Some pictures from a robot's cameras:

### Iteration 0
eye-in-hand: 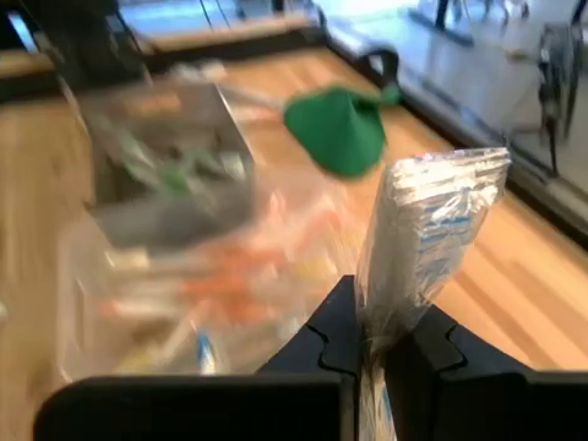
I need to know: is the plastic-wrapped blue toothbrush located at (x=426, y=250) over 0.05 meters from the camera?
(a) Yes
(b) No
(a)
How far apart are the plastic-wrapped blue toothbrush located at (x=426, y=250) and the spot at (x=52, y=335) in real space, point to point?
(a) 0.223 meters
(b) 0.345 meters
(b)
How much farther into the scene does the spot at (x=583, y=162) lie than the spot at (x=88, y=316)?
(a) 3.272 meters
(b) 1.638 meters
(b)
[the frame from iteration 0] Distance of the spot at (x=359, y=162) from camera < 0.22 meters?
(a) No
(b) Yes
(a)

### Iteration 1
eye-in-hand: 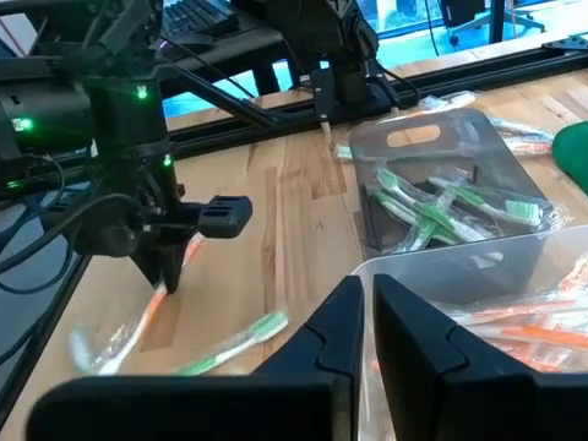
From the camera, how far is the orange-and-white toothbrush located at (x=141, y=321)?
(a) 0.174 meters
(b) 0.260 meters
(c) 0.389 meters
(c)
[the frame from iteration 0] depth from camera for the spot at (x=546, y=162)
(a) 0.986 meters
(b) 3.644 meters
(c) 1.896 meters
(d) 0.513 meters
(c)

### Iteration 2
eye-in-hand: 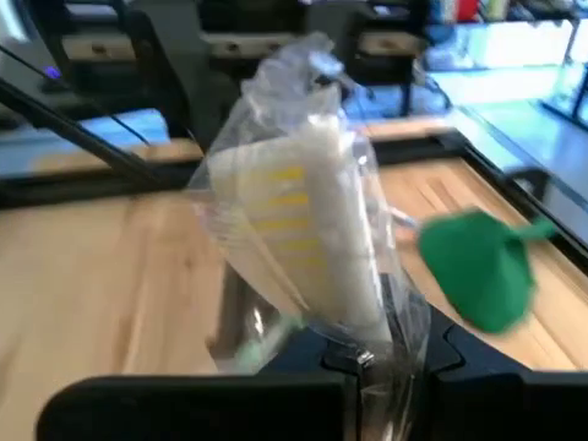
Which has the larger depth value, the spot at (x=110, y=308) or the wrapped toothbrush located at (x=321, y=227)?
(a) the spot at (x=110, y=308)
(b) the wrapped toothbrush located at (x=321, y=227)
(a)
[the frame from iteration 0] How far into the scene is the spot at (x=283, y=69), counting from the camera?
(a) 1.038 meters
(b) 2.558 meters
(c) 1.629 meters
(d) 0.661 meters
(d)
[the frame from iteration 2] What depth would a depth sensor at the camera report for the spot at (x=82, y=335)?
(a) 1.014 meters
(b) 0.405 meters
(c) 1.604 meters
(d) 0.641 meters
(b)
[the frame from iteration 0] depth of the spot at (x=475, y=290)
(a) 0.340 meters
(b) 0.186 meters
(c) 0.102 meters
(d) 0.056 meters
(a)
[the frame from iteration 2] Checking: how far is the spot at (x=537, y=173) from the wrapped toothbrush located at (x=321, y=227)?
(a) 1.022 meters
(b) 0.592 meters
(b)
